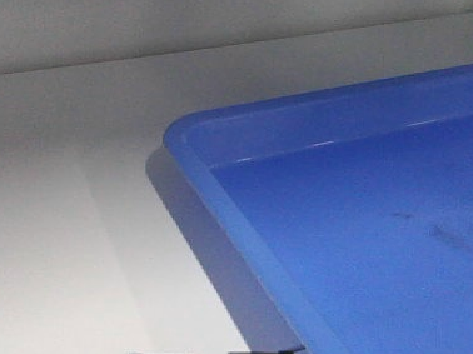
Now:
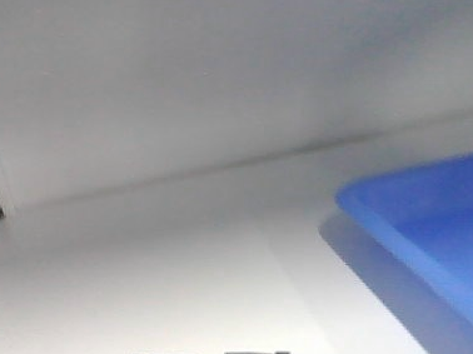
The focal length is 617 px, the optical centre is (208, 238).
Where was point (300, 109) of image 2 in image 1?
[136, 4]
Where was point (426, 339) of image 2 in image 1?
[243, 323]
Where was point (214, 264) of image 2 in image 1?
[21, 203]
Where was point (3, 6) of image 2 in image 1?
out of view
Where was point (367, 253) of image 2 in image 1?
[193, 204]
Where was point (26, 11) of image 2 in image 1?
out of view
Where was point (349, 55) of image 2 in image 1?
out of view
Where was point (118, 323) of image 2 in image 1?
out of view
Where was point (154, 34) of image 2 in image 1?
out of view
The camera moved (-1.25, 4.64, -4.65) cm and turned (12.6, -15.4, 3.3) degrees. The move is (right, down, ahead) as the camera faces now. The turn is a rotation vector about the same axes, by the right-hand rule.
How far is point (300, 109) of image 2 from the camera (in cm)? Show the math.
Same point in image 1: (136, 4)
Lens distortion: small
Corrected for the turn = (136, 4) rotated by (-12.6, 15.4, -3.3) degrees = (294, 149)
Shift in y = 149 - 109 = 40 px
Pixels from centre = 149 - 238 = -89 px
Depth = (focal length * move down - pixels from centre * move ahead) / shift = (617 * 4.64 - (-89) * (-4.65)) / 40 = (2862.88 - 413.85) / 40 = 2449.03 / 40 = 61.2 cm
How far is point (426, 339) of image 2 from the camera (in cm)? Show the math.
Same point in image 1: (243, 323)
Lens distortion: small
Corrected for the turn = (243, 323) rotated by (-12.6, 15.4, -3.3) degrees = (434, 470)
Shift in y = 470 - 339 = 131 px
Pixels from centre = 470 - 238 = 232 px
Depth = (focal length * move down - pixels from centre * move ahead) / shift = (617 * 4.64 - 232 * (-4.65)) / 131 = (2862.88 - (-1078.8)) / 131 = 3941.68 / 131 = 30.1 cm
